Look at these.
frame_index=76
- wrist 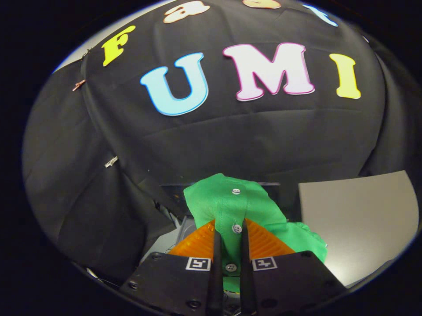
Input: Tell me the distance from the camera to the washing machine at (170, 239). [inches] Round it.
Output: It's about 45 in away.
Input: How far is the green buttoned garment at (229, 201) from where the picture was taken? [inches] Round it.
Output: I'd estimate 6 in.
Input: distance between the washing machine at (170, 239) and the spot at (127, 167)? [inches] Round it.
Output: approx 35 in
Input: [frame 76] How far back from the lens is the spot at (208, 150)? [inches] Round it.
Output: Close to 30 in.
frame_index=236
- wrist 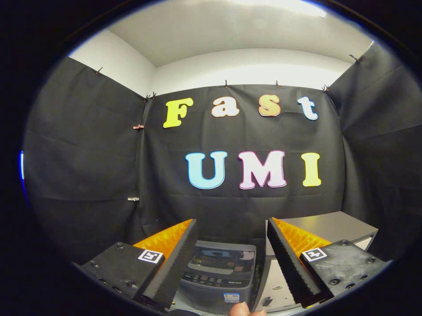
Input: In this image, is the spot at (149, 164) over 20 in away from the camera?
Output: Yes.
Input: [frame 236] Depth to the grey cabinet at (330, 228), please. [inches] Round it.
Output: Approximately 12 in.
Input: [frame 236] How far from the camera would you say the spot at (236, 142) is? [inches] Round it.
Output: About 43 in from the camera.
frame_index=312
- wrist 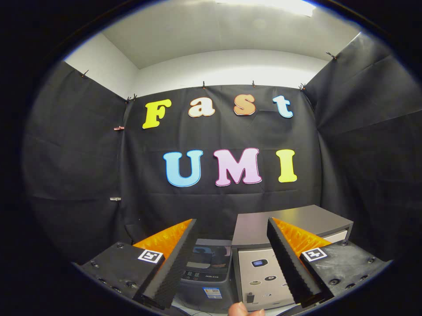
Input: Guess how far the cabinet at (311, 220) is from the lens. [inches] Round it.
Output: It's about 14 in away.
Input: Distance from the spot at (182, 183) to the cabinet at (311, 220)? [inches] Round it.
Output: 36 in or so.
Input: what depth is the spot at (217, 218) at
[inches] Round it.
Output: It's 40 in away.
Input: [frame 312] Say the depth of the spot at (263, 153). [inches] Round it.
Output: The camera is 42 in from the spot at (263, 153).
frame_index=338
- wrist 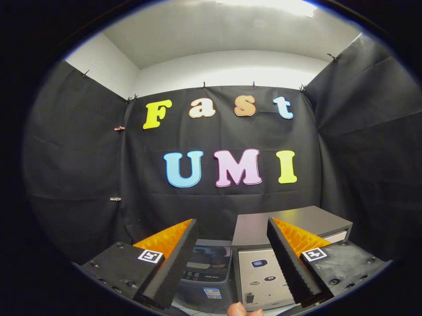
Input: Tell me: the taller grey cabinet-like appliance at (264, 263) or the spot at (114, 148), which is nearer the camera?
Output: The taller grey cabinet-like appliance at (264, 263) sits closer.
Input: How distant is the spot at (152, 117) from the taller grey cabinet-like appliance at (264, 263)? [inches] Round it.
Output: About 56 in, straight-line.
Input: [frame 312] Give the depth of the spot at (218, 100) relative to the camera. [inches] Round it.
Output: Its depth is about 47 in.
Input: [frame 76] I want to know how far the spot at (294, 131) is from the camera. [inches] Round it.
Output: 24 in.
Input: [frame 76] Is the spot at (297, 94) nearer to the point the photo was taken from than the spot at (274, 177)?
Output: Yes.
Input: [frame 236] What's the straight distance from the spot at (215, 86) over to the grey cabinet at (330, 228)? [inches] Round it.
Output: That's roughly 59 in.
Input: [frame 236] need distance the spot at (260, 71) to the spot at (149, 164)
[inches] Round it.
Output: Around 59 in, point to point.
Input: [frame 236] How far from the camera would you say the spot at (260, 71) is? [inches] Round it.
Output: Around 47 in.
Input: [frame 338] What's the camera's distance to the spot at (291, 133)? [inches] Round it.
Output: 42 in.
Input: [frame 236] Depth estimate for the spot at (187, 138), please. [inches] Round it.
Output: Roughly 45 in.
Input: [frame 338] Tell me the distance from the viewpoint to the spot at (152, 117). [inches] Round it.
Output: Its depth is about 48 in.
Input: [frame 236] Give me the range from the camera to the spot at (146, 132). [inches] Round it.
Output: It's 48 in away.
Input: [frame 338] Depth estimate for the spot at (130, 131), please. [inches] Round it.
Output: Approximately 47 in.
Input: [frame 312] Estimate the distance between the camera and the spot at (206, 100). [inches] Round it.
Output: Roughly 48 in from the viewpoint.
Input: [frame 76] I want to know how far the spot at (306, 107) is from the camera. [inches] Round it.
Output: It's 20 in away.
